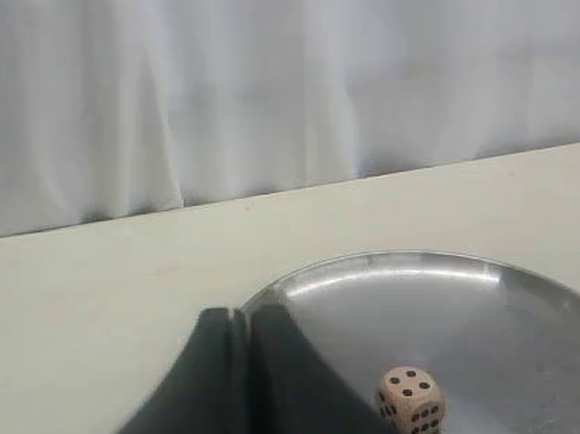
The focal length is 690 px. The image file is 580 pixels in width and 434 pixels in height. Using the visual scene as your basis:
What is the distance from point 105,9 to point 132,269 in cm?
22.6

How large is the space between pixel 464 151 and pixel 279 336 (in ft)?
2.26

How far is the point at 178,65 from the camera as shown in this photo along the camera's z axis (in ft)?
2.08

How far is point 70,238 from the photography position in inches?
25.47

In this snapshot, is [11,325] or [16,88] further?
[16,88]

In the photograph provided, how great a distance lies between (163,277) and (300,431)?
0.50m

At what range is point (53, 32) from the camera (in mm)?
588

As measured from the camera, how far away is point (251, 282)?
0.56m

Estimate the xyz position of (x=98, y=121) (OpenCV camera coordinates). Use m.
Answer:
(-0.179, -0.090, 0.633)

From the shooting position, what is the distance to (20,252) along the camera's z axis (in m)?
0.63

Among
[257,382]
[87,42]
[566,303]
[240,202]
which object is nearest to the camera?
[257,382]

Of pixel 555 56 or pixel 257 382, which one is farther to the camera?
pixel 555 56

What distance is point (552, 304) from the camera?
48.6 centimetres

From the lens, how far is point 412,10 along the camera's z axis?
0.67 m

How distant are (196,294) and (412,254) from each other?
0.17 metres

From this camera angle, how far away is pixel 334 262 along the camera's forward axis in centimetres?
53.5

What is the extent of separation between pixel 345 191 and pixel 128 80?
0.24 m

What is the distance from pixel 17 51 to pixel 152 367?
313 millimetres

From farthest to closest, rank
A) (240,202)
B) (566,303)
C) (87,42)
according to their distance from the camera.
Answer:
(240,202) → (87,42) → (566,303)

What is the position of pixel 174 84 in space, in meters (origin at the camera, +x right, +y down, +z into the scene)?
(-0.109, -0.125, 0.641)

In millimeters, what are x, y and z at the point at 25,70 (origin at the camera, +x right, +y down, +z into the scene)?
(-234, -130, 597)

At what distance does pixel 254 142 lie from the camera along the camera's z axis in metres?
0.69

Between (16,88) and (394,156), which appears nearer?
(16,88)
